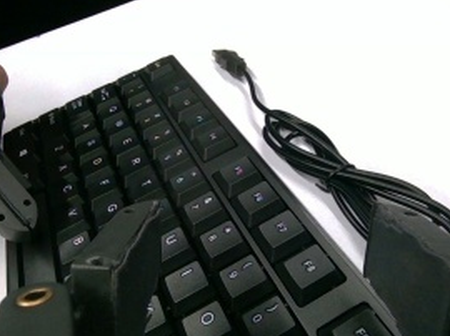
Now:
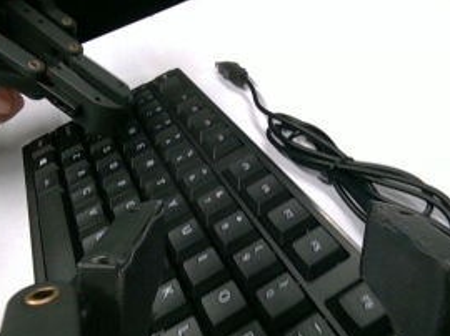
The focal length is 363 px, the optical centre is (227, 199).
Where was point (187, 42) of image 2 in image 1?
[184, 26]
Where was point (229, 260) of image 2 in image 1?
[215, 277]
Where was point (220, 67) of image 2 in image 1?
[218, 56]
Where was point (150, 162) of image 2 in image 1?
[137, 160]
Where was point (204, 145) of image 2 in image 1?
[194, 144]
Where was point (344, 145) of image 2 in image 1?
[345, 149]
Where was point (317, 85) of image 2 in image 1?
[319, 81]
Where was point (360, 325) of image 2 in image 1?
out of view
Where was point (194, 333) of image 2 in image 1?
out of view
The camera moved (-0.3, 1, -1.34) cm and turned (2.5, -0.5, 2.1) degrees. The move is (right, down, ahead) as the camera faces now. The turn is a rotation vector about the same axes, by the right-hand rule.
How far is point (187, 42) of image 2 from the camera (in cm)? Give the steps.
In image 1: (184, 26)
Lens distortion: small
With the camera's turn undone = (184, 26) rotated by (-2.5, 0.5, -2.1) degrees = (182, 47)
Shift in x = 182 − 187 = -5 px, too small to triangulate
Estimated depth ≈ 34.2 cm
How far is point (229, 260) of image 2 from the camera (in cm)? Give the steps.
In image 1: (215, 277)
Lens distortion: small
With the camera's turn undone = (215, 277) rotated by (-2.5, 0.5, -2.1) degrees = (221, 294)
Shift in y = 294 − 260 = 34 px
Pixels from centre = 294 − 199 = 95 px
Depth = (focal length × move down − pixels from centre × move ahead) / shift = (363 × 1 − 95 × (-1.34)) / 34 = (363 − (-127.3)) / 34 = 490.3 / 34 = 14.4 cm
